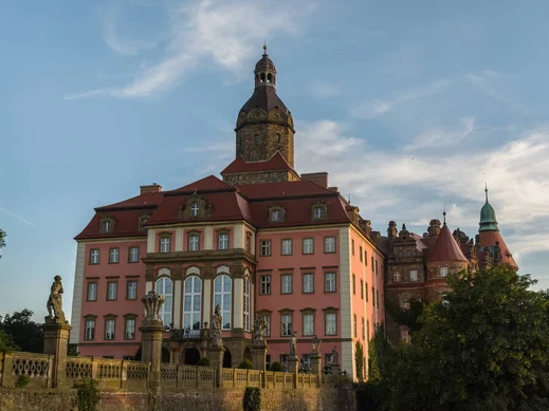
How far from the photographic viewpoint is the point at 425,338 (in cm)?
3423

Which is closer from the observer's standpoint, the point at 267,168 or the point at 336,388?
the point at 336,388

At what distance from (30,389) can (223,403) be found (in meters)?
12.0

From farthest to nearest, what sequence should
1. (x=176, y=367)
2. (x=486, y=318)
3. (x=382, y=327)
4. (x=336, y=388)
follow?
(x=382, y=327) > (x=336, y=388) > (x=486, y=318) > (x=176, y=367)

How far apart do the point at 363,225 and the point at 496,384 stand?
111ft

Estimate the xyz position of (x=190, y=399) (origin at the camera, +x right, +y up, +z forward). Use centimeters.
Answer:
(-293, -683, 2652)

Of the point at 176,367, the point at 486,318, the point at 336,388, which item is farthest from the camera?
the point at 336,388

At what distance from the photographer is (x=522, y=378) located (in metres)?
30.3

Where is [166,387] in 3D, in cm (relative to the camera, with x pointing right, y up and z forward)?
(-358, -604, 2510)

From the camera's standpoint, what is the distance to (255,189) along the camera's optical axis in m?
60.4

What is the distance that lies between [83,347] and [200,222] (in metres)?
13.4

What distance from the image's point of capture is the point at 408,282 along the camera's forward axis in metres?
66.3

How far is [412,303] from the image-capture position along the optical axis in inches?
2535

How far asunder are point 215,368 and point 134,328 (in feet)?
92.5

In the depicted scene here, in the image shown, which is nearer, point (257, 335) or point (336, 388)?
point (257, 335)

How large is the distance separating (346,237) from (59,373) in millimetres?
36645

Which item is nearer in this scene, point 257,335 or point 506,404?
point 506,404

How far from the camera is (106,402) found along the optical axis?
2118 centimetres

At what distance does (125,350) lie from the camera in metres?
55.6

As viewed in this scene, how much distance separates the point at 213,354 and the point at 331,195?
27.8m

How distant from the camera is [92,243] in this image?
59651mm

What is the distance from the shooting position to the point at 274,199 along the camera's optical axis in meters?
57.6

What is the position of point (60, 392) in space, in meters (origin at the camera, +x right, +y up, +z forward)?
(-5.42, -4.75, 19.16)
